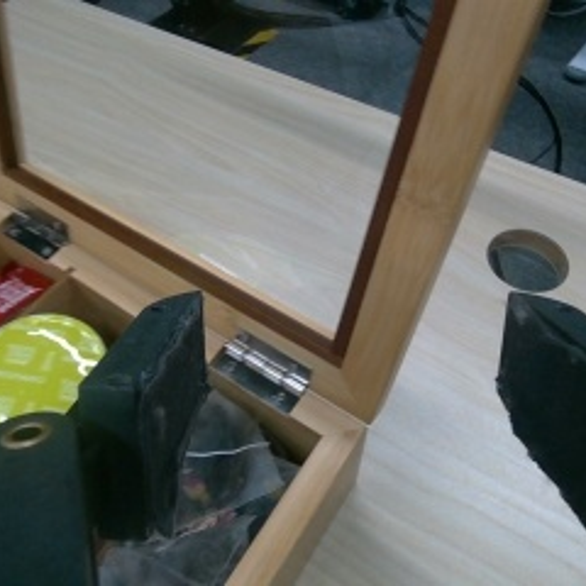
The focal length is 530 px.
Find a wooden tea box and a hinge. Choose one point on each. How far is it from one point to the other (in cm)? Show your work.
Wooden tea box: at (233, 186), depth ≈ 19.6 cm
Hinge: at (260, 369), depth ≈ 21.2 cm
Offset across the image ≈ 7.1 cm
Depth offset = 21.2 − 19.6 = 1.6 cm
Distance = √(offset across the image² + depth offset²) = √(7.1² + 1.6²) = 7.3 cm
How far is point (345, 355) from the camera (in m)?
0.191
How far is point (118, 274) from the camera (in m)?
0.239
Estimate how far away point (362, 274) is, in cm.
17.3
